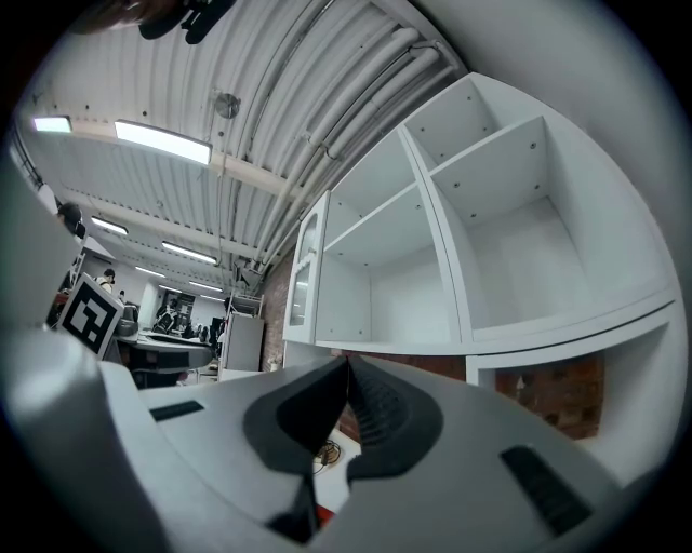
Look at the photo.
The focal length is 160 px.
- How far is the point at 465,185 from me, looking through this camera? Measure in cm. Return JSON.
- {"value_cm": 28.4}
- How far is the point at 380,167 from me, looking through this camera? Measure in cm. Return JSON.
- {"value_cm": 57.0}
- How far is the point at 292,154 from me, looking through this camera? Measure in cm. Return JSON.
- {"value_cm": 143.4}
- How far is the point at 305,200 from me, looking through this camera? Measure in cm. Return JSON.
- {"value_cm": 154.2}
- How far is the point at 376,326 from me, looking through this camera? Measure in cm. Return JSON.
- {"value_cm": 61.4}
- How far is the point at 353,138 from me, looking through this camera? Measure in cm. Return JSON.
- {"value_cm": 95.7}
